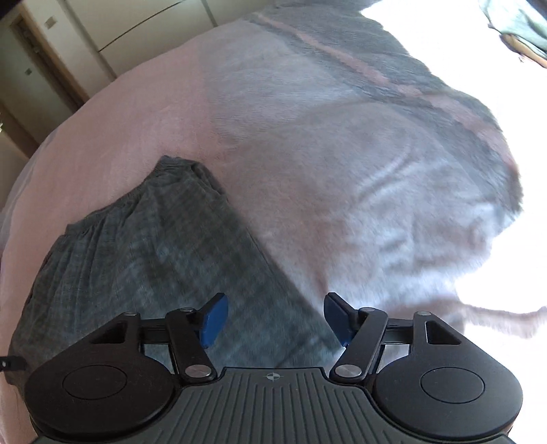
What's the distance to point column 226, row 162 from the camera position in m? Roughly 0.281 metres from the viewpoint.
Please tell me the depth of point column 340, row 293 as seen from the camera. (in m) About 0.167 metres from the camera.
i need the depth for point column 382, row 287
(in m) Looks like 0.159 metres.
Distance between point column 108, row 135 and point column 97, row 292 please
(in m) It's about 0.428 metres.
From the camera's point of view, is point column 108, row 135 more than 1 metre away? No
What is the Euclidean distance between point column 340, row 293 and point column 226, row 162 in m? My estimate is 0.197 metres.
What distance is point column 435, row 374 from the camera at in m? Depth: 0.047 metres.
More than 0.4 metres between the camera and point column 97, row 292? No
